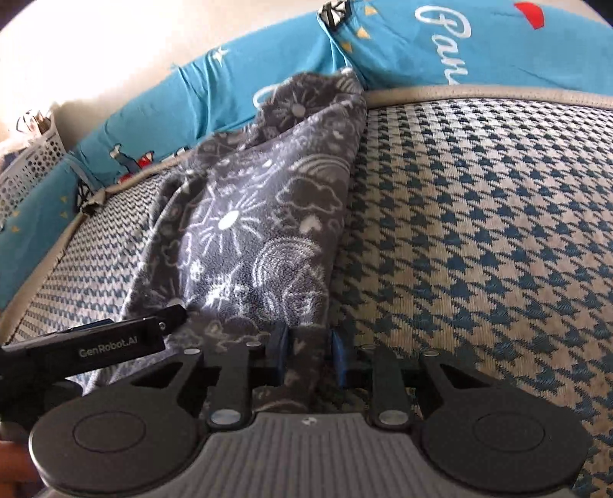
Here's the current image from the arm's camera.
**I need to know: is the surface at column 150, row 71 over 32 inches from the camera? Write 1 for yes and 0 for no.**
0

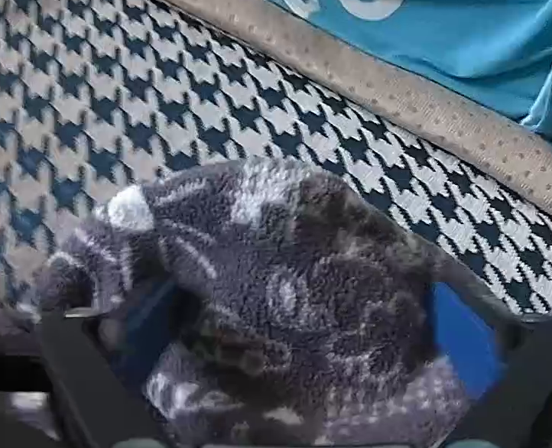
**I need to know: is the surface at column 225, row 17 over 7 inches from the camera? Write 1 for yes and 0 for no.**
1

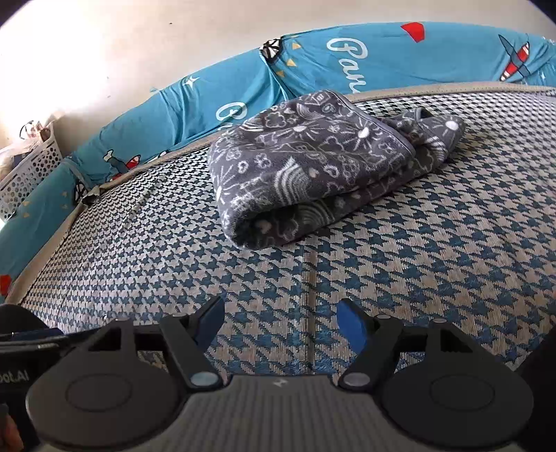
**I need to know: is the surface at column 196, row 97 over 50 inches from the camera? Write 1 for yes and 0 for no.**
0

